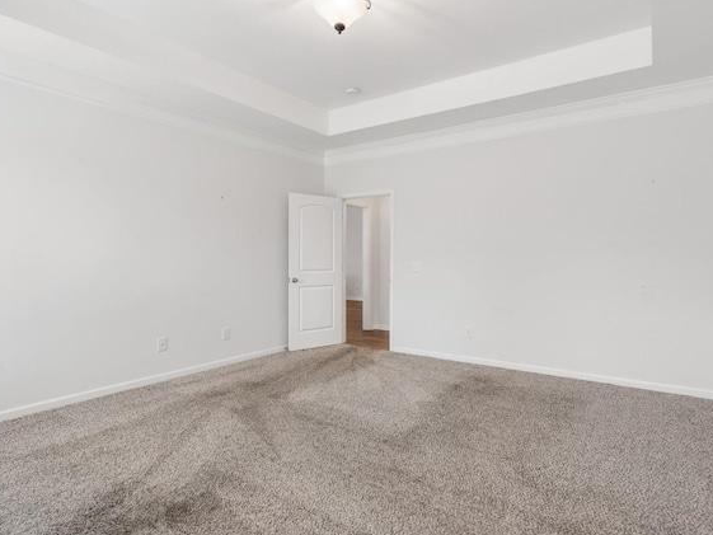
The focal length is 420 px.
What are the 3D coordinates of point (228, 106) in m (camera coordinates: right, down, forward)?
(-1.17, -1.48, 3.86)

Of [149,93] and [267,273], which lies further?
[267,273]

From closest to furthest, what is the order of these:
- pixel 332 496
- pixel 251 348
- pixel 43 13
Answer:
pixel 332 496 < pixel 43 13 < pixel 251 348

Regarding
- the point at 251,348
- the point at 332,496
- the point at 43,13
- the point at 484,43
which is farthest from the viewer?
the point at 251,348

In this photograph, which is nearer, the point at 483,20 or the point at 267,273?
the point at 483,20

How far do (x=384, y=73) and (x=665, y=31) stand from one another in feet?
6.87

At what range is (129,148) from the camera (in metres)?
3.71

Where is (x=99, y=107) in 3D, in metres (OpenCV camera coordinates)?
(-2.11, -1.32, 3.51)

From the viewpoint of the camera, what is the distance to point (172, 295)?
406 cm

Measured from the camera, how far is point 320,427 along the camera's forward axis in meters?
2.85

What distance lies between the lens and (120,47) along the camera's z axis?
3016 mm

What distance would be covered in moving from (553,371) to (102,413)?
392 cm

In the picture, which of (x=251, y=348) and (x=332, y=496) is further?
(x=251, y=348)

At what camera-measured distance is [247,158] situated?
472cm

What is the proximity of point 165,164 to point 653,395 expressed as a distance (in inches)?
188

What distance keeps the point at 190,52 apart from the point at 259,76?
0.65 meters

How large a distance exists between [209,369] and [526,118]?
411 cm

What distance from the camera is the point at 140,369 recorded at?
385cm

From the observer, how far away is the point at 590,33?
301 centimetres

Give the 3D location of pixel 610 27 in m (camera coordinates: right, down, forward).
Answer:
(1.83, -1.73, 2.91)

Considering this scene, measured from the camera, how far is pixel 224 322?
4531 millimetres

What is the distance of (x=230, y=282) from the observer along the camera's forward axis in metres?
4.59

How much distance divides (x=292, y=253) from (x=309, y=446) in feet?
9.39
